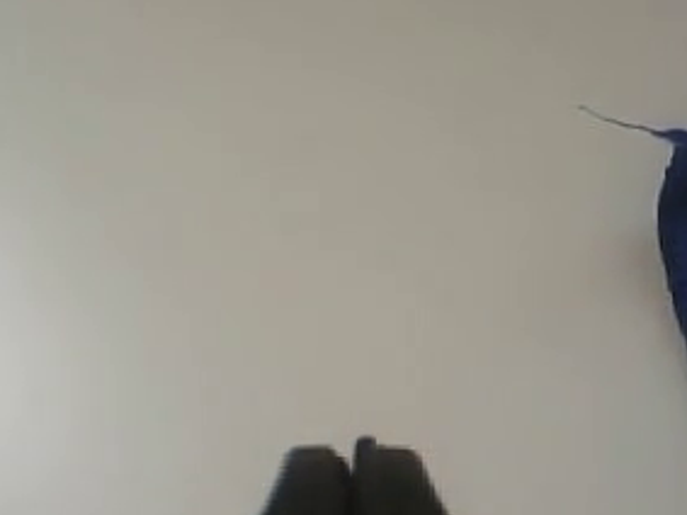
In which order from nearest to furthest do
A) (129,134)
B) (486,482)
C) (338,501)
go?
(338,501)
(486,482)
(129,134)

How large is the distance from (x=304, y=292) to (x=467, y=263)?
5.4cm

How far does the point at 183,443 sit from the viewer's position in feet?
1.19

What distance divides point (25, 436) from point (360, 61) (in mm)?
182

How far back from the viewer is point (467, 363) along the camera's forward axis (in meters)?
0.36

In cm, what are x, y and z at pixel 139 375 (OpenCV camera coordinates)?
(-6.5, 3.7, 38.0)

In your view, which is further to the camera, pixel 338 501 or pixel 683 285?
pixel 683 285

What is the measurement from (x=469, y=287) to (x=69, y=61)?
0.638ft

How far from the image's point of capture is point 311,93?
441 millimetres

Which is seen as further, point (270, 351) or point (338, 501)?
point (270, 351)

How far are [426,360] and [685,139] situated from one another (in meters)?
0.12

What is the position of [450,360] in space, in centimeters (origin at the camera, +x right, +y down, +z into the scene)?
(3.3, 3.1, 36.6)

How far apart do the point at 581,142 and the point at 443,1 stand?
9.0 cm

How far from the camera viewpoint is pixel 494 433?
350mm

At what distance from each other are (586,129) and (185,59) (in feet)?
0.52

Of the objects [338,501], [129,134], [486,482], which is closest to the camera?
[338,501]

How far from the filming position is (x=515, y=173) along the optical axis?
40.4cm

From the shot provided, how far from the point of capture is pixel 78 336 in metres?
0.39

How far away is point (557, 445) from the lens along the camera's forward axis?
0.34 metres

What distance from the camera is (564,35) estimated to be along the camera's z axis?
17.22 inches

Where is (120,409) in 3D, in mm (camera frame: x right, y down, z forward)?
(-70, 47, 373)

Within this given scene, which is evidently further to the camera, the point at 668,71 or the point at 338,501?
the point at 668,71

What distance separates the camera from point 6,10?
49.6cm
